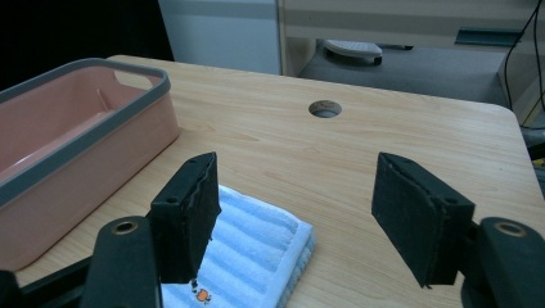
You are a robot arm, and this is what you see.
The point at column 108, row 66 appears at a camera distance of 407 millimetres.
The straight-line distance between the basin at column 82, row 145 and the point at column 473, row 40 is 1377 millimetres.
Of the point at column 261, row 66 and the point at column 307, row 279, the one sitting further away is the point at column 261, row 66.
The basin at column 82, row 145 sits 264 millimetres from the camera.
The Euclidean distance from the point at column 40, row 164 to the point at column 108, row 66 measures 225 millimetres.
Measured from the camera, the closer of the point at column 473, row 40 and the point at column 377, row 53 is the point at column 473, row 40.
